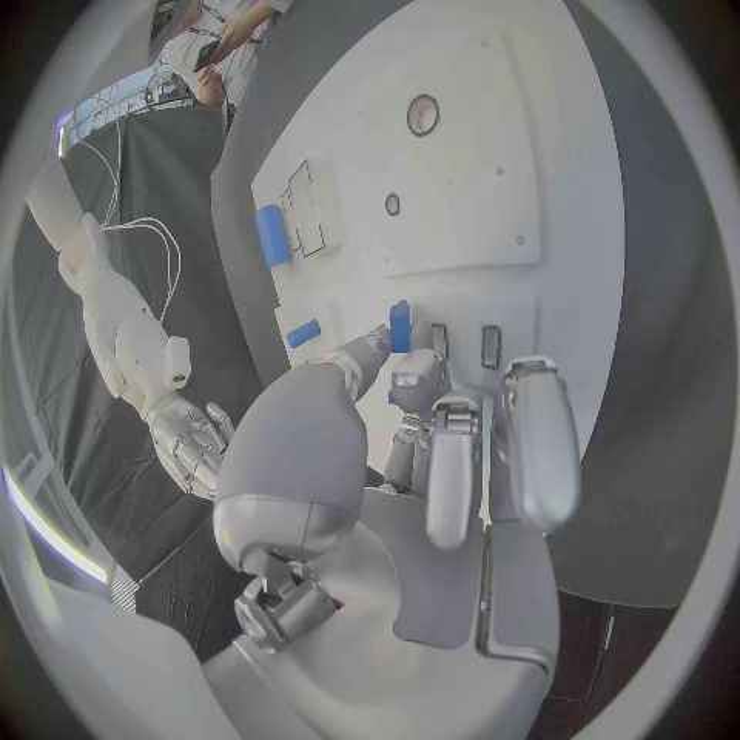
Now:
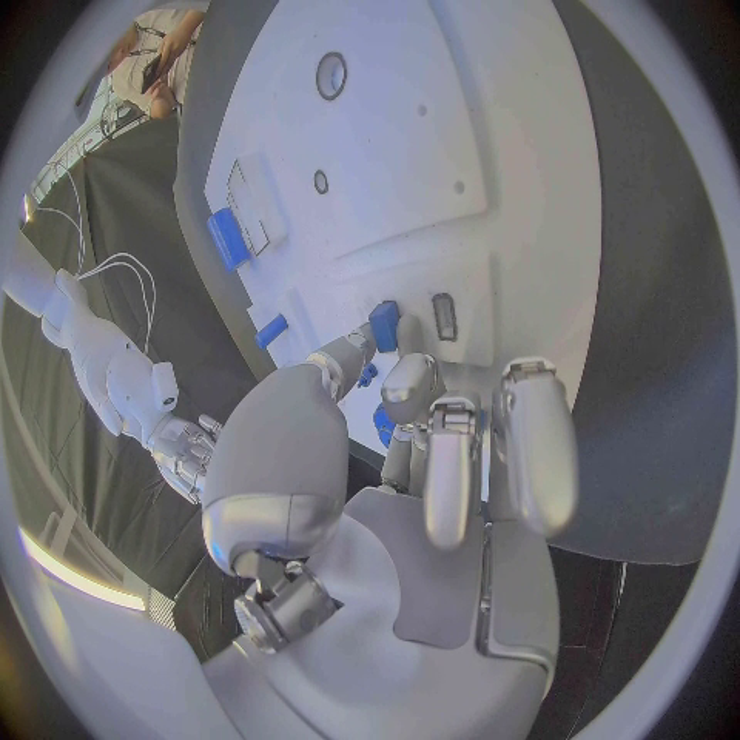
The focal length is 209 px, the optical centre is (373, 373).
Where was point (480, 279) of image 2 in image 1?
[525, 318]
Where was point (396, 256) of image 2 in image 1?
[453, 286]
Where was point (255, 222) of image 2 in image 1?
[311, 224]
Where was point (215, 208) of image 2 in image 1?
[261, 204]
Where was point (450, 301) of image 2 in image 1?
[498, 333]
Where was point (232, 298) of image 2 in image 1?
[255, 297]
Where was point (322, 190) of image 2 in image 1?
[393, 212]
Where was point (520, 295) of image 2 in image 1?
[554, 336]
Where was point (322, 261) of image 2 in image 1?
[375, 277]
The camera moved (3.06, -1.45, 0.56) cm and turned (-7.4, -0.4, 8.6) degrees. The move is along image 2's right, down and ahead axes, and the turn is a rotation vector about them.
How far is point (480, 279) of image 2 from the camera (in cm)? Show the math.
Match in image 1: (525, 318)
Lens distortion: too large to triangulate
Depth by eye ~ 8.7 cm
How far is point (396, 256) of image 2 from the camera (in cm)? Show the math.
Match in image 1: (453, 286)
Lens distortion: too large to triangulate
Depth by eye ~ 11.3 cm
